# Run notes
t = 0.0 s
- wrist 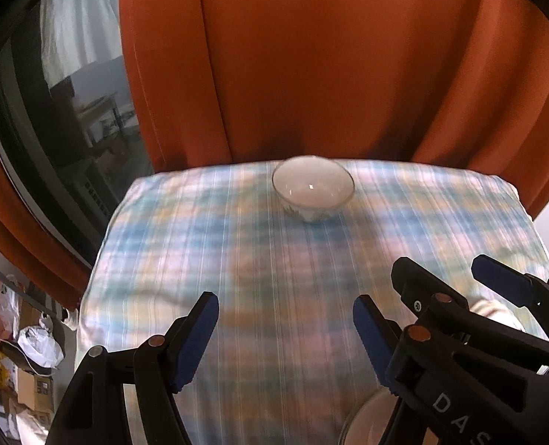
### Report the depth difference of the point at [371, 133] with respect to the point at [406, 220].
It's 2.6 inches deeper.

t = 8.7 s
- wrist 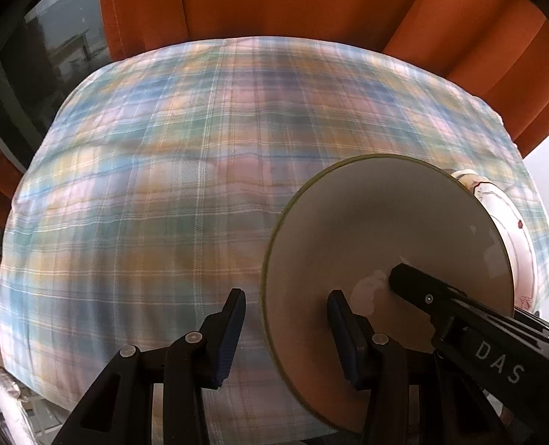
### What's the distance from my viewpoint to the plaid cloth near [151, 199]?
About 7.1 inches.

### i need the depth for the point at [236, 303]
3.9 inches or so.

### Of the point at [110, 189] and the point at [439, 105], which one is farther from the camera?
The point at [439, 105], by depth.

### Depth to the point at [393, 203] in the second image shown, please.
About 4.7 inches.

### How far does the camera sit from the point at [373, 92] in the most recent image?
I'd estimate 11.6 inches.

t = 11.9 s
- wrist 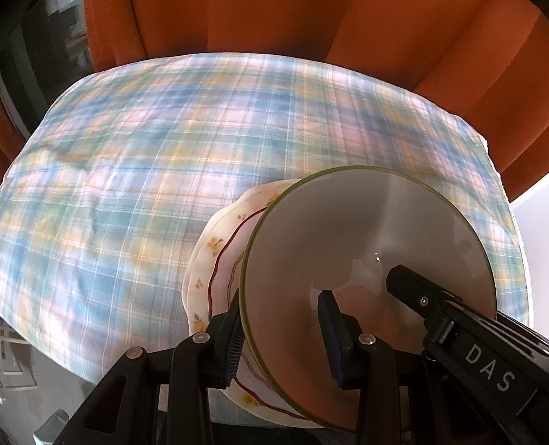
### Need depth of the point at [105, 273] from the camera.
The camera is 7.1 inches from the point at [105, 273].

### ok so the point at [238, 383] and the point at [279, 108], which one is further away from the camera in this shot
The point at [279, 108] is the more distant one.

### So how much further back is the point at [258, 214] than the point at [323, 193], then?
Looks like 2.3 inches.

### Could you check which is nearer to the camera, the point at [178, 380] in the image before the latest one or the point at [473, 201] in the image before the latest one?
The point at [178, 380] in the image before the latest one is closer.

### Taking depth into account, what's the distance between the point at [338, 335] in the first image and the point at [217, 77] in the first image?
About 16.1 inches, straight-line.

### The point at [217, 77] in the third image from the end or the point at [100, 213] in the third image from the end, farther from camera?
The point at [100, 213] in the third image from the end is further away.

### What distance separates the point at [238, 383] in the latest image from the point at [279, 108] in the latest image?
About 13.3 inches, straight-line.

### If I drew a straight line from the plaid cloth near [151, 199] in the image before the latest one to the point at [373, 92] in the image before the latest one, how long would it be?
Close to 13.5 inches.

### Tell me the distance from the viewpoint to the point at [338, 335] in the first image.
9.5 inches from the camera.

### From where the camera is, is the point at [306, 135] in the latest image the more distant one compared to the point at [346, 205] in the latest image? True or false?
True.

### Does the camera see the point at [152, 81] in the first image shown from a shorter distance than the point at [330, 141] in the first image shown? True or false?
True.

